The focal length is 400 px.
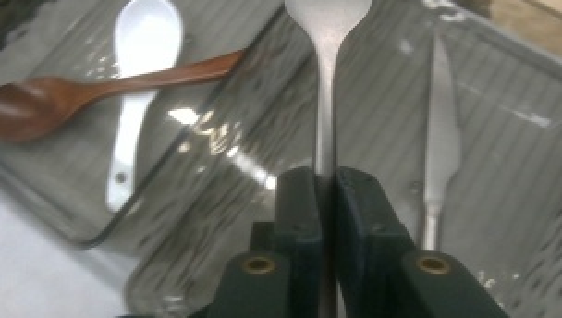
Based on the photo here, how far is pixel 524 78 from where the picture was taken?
25.7 cm

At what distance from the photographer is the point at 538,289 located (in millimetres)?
197

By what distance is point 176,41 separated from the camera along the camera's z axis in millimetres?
253

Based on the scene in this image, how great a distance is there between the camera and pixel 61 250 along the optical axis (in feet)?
0.759

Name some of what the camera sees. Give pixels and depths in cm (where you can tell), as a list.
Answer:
- white ceramic spoon (137,61): 25.2 cm
- glossy brown wooden spoon (65,100): 24.3 cm
- matte metal fork (322,34)
- slim metal knife (440,135): 24.5 cm

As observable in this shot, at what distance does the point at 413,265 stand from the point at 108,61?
0.259 m

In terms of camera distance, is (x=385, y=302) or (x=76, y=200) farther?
(x=76, y=200)

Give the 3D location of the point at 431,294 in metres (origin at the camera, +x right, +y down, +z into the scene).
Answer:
(0.023, 0.021, 0.060)

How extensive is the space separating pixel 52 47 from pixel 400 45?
0.769ft

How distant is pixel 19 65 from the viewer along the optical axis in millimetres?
273

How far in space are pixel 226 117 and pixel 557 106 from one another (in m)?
0.210

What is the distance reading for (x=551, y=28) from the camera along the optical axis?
0.810 feet

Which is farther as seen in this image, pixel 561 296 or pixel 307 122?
pixel 307 122

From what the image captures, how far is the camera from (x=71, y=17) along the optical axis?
28.5cm

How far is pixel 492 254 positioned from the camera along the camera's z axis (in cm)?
22.2

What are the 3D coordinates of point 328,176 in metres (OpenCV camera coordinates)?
(0.010, 0.004, 0.089)

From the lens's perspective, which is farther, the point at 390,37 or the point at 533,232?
the point at 390,37

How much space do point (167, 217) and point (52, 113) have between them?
4.07 inches
